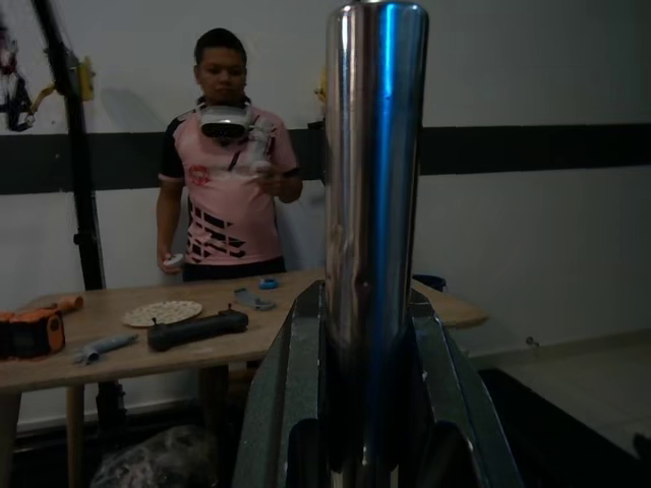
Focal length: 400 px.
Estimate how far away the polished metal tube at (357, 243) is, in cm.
7.1
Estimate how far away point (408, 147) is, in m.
0.069
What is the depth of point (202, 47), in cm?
111.2
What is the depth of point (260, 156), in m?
1.243
